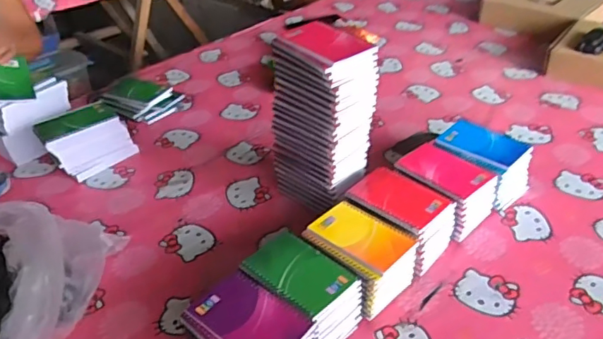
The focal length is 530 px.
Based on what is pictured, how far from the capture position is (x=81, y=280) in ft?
2.449

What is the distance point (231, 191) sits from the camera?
37.67 inches

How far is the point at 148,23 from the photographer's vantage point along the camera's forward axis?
105.79 inches

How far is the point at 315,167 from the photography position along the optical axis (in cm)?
83.8

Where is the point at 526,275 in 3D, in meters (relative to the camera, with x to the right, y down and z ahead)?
(0.326, 0.153, 0.762)

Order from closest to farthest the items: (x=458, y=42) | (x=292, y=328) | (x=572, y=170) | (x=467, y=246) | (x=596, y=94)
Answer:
1. (x=292, y=328)
2. (x=467, y=246)
3. (x=572, y=170)
4. (x=596, y=94)
5. (x=458, y=42)

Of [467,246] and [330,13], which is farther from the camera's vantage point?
[330,13]

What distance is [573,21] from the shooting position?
1.376 m

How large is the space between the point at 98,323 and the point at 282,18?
4.078ft

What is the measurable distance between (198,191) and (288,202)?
0.178 metres

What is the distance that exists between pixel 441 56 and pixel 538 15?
0.304 m

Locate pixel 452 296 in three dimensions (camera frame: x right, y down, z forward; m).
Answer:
(0.212, 0.179, 0.738)

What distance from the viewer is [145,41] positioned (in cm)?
273.7

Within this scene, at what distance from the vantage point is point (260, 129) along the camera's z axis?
1.115m

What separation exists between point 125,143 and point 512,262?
72.7cm

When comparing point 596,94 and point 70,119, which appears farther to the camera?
point 596,94

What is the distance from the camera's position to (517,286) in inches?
29.34

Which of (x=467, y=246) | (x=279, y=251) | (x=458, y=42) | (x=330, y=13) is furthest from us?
(x=330, y=13)

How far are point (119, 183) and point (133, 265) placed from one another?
0.238m

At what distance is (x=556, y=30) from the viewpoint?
4.563 feet

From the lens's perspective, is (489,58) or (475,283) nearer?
(475,283)

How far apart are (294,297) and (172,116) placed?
0.685 metres

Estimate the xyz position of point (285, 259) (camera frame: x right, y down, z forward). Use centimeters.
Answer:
(-2.1, 11.8, 68.8)
